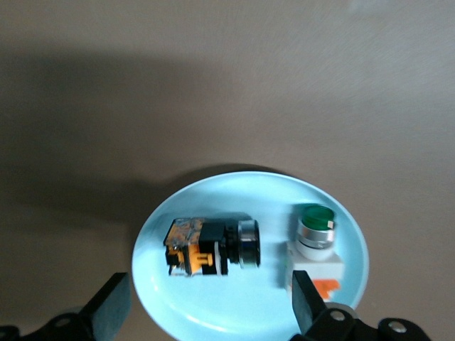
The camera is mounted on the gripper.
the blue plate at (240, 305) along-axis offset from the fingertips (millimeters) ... 82
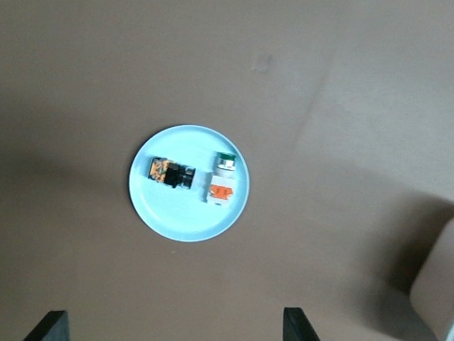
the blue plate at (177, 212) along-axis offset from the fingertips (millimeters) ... 424
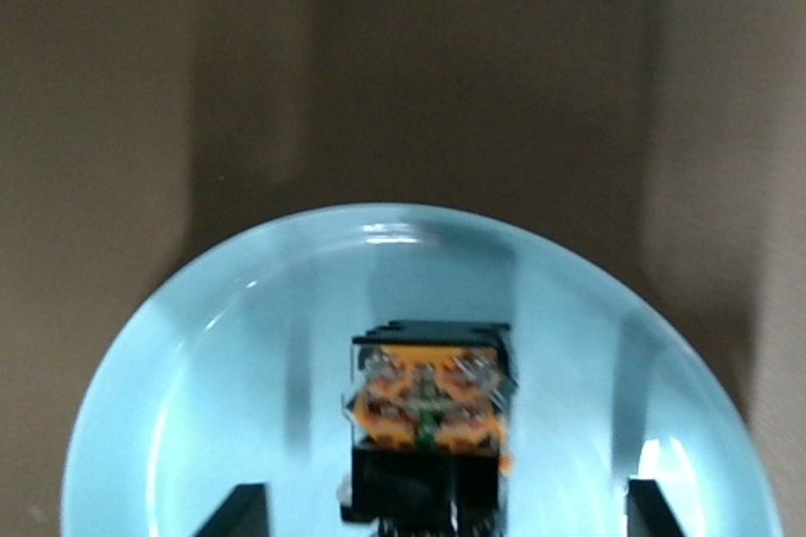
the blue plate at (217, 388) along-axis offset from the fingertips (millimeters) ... 20
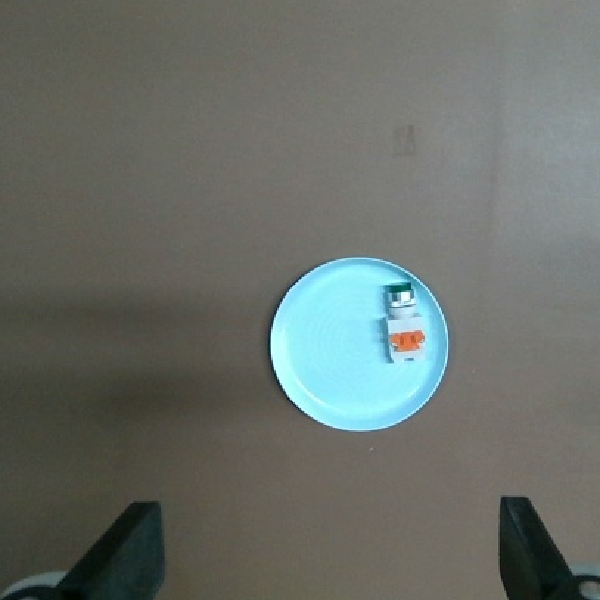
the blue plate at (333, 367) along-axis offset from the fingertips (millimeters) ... 445
